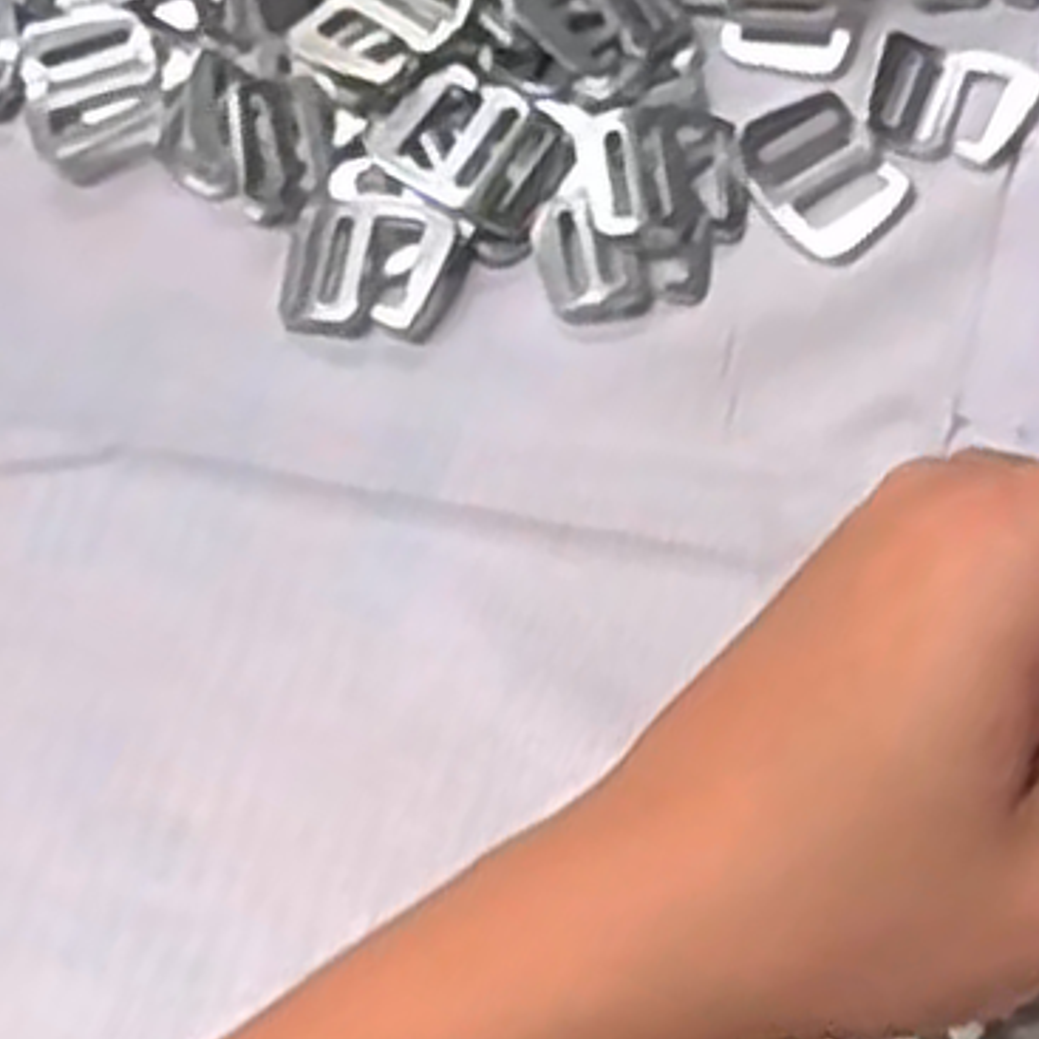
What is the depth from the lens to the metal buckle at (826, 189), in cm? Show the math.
Opposite edges: (760, 115), (875, 246)
Actual size parallel to the image plane ≈ 4.6 cm
Size in the image = √((875 - 760)² + (246 - 115)²) = 174 px
Focal length ≈ 1990 px
Depth = focal length × actual size / size in the image = 1990 × 4.6 / 174 = 52.6 cm
